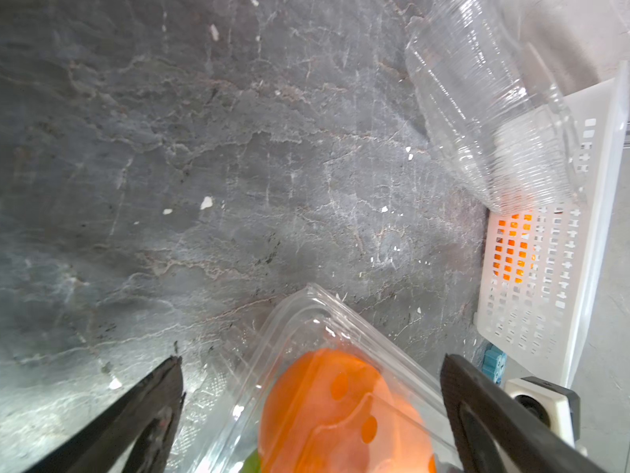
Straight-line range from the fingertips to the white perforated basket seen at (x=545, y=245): 0.326 meters.
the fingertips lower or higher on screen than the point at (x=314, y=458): Higher.
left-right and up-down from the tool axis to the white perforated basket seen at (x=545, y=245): Right by 0.257 meters, down by 0.062 meters.
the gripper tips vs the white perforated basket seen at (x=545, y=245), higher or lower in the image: Lower.
